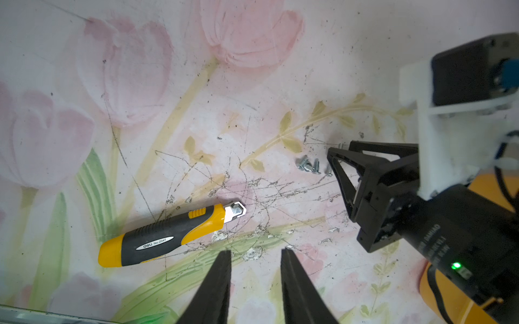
**Question:** Planning a pinch grasp on the yellow-black utility knife: how wide is it? Use inches. Leave out the unit.
**Answer:** 1.3

**Question:** Which object, the yellow-black utility knife or the screw at <316, 163>, has more distance to the camera?
**Answer:** screw

